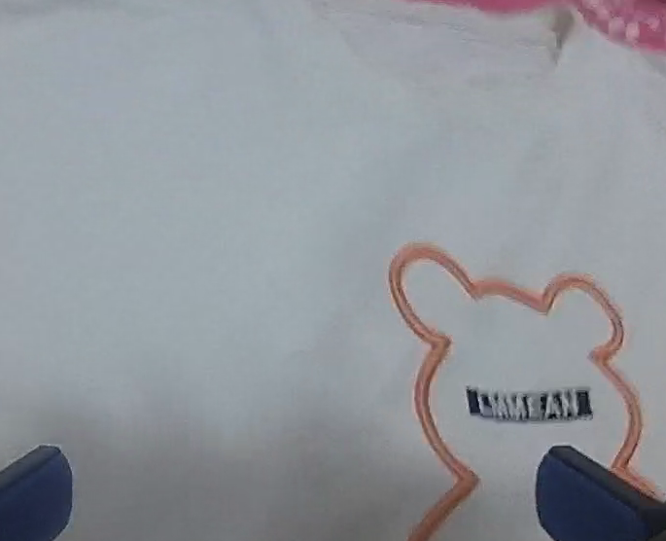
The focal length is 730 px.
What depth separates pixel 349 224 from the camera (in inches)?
10.58

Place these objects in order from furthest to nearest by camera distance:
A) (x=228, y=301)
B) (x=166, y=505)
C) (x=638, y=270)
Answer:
1. (x=638, y=270)
2. (x=228, y=301)
3. (x=166, y=505)

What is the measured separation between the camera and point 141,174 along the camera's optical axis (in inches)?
10.23

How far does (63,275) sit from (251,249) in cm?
6.4

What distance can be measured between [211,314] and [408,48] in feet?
0.620

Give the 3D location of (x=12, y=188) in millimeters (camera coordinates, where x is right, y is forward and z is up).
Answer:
(-112, 241, 30)

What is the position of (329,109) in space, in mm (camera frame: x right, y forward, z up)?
(-1, 306, 68)

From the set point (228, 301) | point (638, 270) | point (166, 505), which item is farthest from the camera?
point (638, 270)

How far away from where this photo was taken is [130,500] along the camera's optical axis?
0.618ft

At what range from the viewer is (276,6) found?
34.4 cm

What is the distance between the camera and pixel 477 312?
25.8 centimetres

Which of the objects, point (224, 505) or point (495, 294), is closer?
point (224, 505)

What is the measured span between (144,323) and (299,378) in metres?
0.051

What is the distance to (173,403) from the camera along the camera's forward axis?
8.27 inches

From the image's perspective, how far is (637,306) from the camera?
28.0 centimetres

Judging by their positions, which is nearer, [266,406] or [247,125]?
[266,406]

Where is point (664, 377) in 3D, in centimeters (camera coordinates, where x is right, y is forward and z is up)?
(12.8, 26.2, -4.0)

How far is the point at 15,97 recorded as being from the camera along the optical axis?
0.876 ft

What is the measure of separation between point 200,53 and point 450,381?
0.583 ft

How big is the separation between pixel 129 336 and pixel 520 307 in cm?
13.9

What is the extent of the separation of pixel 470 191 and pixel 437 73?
0.256 ft

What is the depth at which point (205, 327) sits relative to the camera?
0.229 m
